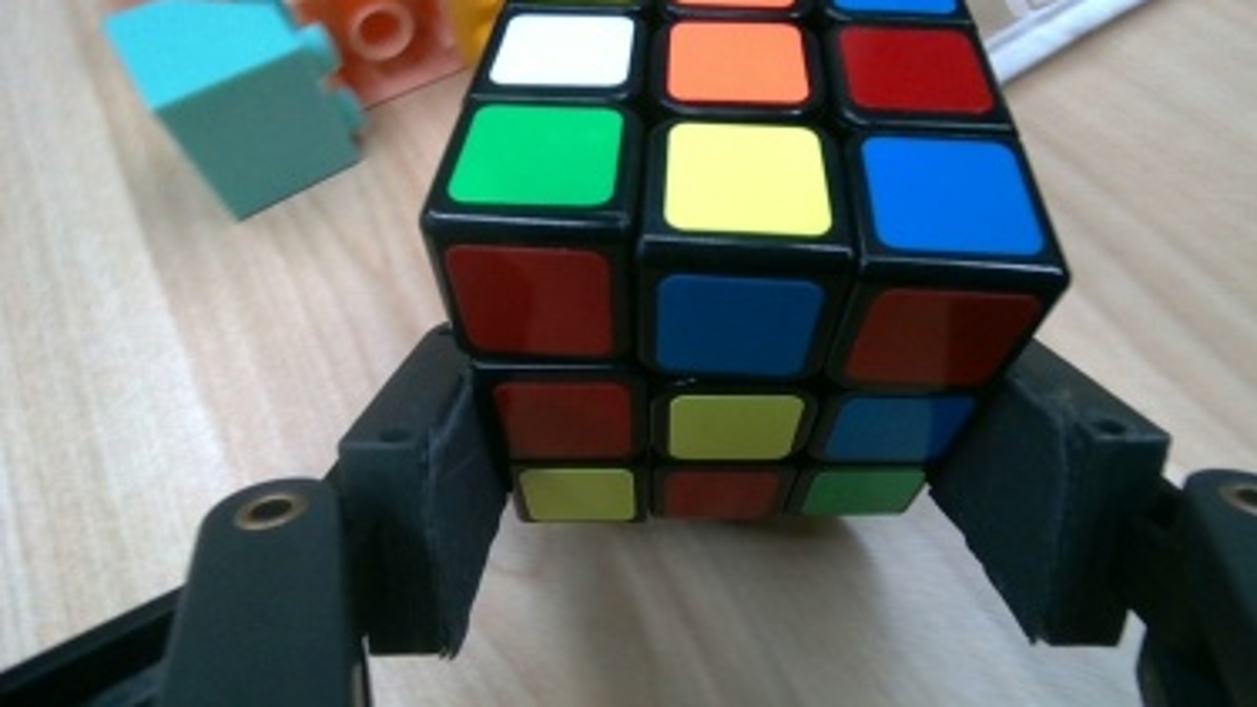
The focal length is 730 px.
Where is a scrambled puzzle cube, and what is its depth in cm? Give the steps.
Pixel: (806, 296)
Endpoints: (427, 238), (1047, 223)
Size in the image = sqrt((1047 - 427)^2 + (238 - 223)^2) = 620 px
Actual size ≈ 5.3 cm
Depth = focal length * actual size / size in the image = 730 * 5.3 / 620 = 6.2 cm
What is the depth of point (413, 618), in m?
0.066
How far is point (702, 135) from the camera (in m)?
0.067
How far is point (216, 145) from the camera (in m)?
0.140
